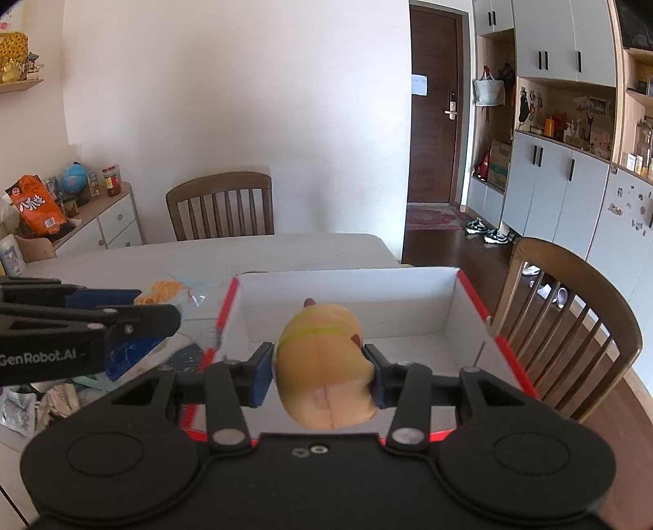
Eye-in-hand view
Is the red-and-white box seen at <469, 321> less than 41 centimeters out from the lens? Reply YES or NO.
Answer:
YES
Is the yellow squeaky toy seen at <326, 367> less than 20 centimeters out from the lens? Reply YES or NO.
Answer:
YES
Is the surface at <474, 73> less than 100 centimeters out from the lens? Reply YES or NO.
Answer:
NO
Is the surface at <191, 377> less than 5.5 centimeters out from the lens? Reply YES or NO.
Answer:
NO
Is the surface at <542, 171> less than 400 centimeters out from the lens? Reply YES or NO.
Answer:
YES
